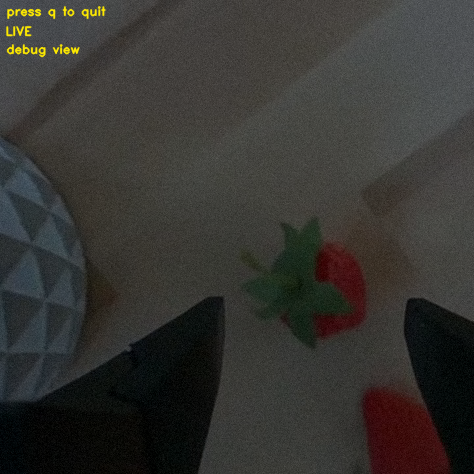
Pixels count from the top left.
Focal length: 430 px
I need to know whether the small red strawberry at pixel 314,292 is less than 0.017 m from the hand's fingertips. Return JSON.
{"estimate": false}
